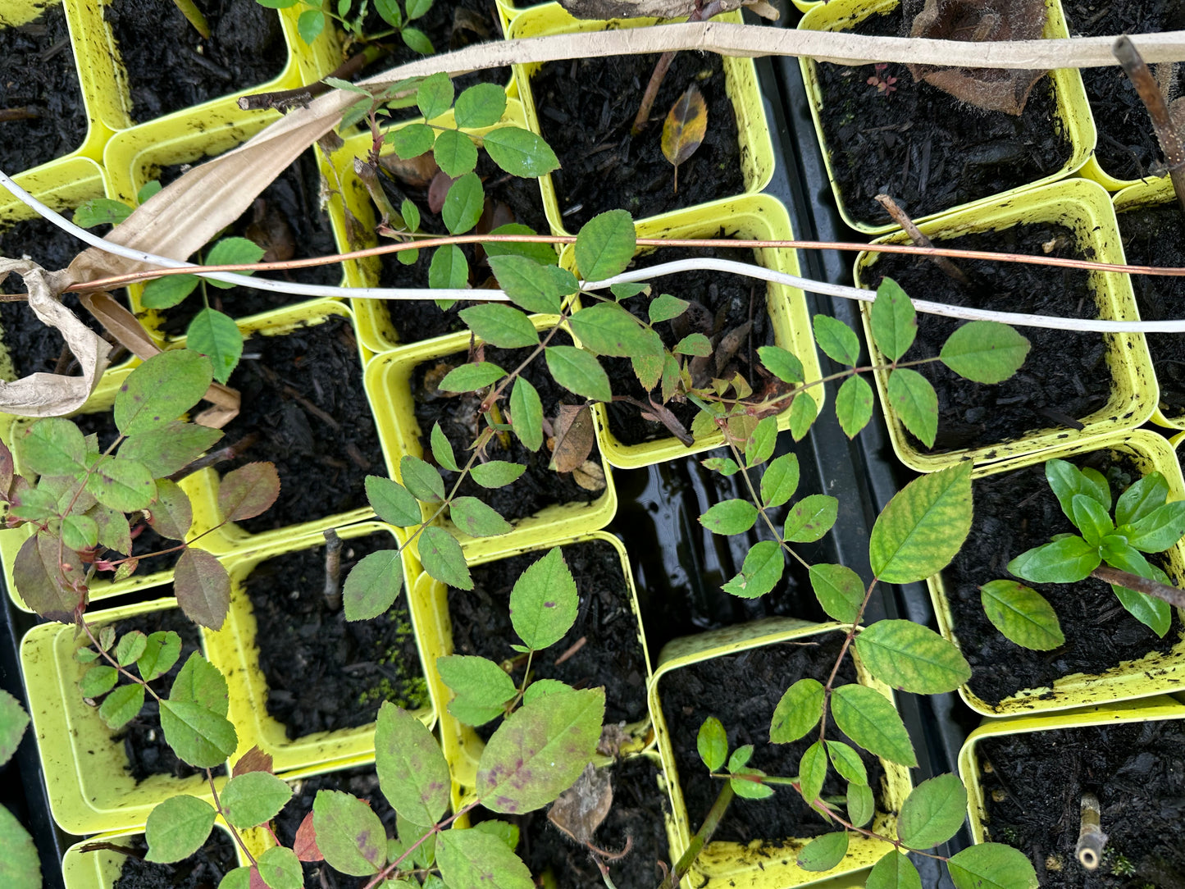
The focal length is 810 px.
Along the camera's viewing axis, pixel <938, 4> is 20.2 centimeters out.
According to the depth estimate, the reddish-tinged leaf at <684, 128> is 22.2 centimeters from the camera.
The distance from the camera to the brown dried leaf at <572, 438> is 20.3 centimeters.
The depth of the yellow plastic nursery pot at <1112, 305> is 20.7 centimeters.
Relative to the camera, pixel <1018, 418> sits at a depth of 21.9 centimeters.
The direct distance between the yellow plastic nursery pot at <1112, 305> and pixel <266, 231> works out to 23.3 centimeters.
